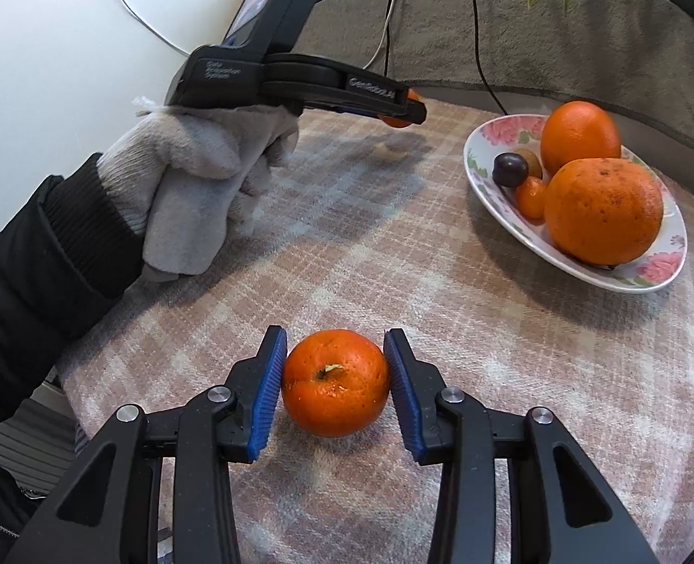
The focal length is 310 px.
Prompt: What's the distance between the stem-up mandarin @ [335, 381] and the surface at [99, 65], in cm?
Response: 43.2

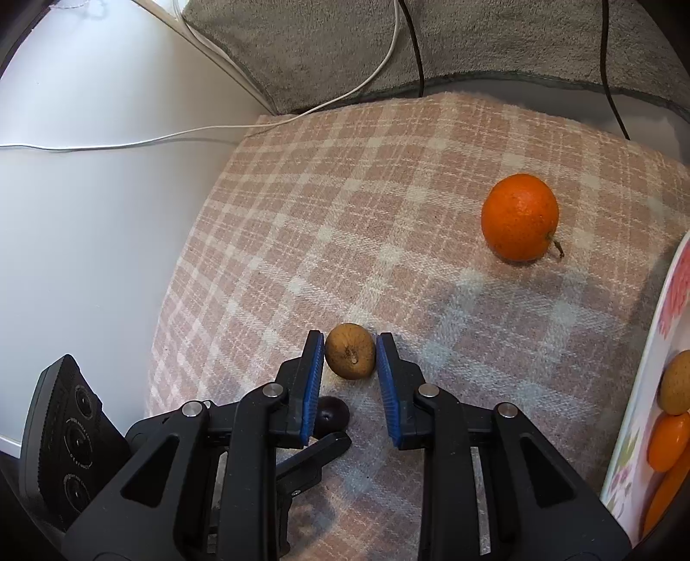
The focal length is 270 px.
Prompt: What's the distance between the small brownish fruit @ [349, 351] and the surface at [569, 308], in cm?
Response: 10.4

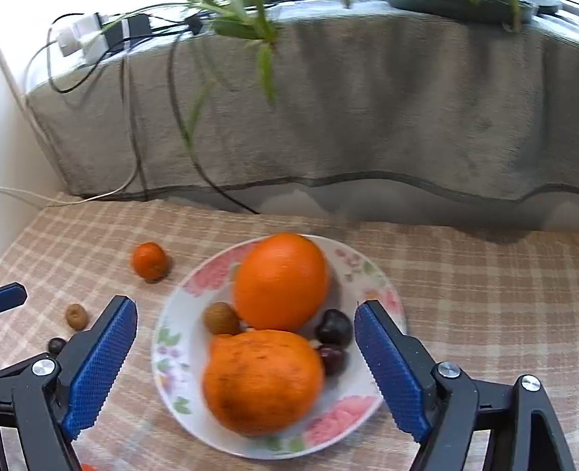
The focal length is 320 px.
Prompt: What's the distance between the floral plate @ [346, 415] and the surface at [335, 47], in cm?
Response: 26.0

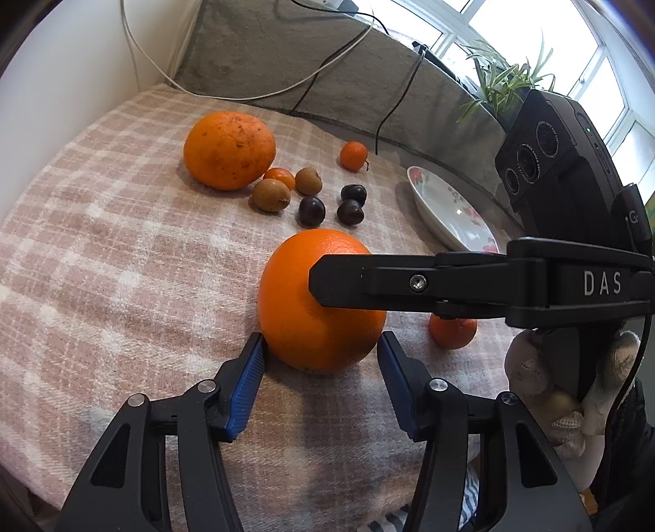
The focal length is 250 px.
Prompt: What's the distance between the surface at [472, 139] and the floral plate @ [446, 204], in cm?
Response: 17.3

